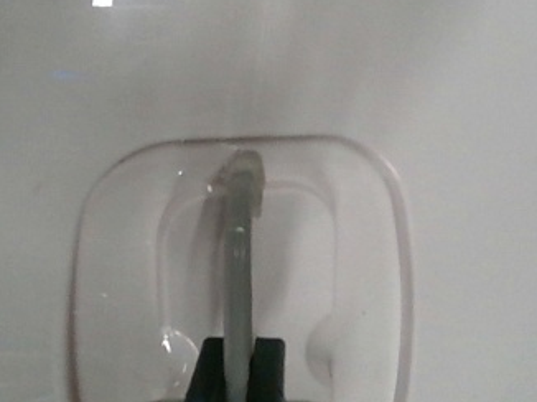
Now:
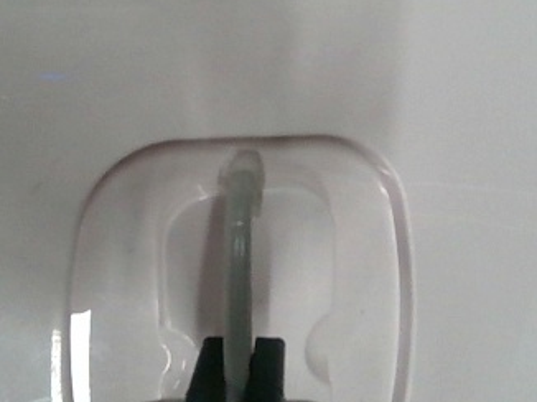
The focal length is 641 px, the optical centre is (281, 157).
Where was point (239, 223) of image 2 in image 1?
moved
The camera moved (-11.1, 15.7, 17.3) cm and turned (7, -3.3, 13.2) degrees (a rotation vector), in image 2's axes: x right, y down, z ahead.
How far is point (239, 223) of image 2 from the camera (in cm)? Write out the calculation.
In image 1: it moved, so can't triangulate
Estimated depth ≈ 15.7 cm
